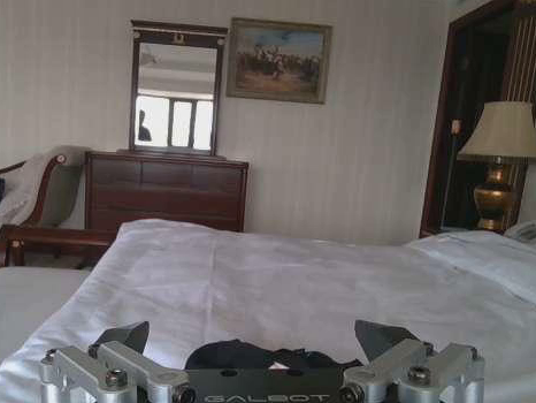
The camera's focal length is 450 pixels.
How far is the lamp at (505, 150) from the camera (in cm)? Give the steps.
True size ≈ 59.2 cm
Edge pixels: (476, 204), (531, 104)
Size in pixels = √((531 − 476)² + (204 − 104)²) = 114 px
Depth = focal length × true size / size in pixels = 450 × 59.2 / 114 = 233.7 cm
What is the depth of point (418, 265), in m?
1.477
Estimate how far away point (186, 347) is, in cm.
70.0
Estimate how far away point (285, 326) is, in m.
0.836
